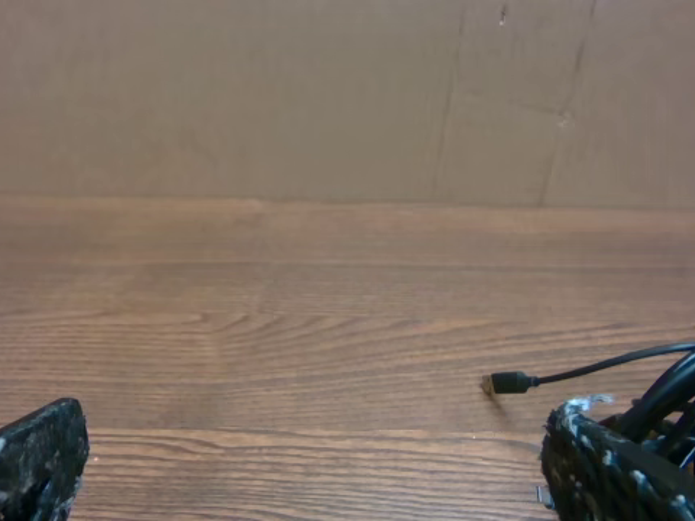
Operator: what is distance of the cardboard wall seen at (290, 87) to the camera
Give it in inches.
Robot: 21.1
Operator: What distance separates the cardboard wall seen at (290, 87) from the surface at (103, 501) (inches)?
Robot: 17.5
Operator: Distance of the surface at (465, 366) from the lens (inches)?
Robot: 14.1
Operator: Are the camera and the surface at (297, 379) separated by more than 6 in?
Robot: yes
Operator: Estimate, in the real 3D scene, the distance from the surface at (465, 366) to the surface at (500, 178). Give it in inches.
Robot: 12.9
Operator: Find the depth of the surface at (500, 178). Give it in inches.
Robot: 23.9
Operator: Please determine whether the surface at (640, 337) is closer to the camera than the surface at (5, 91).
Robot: yes
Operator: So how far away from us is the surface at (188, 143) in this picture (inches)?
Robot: 21.9
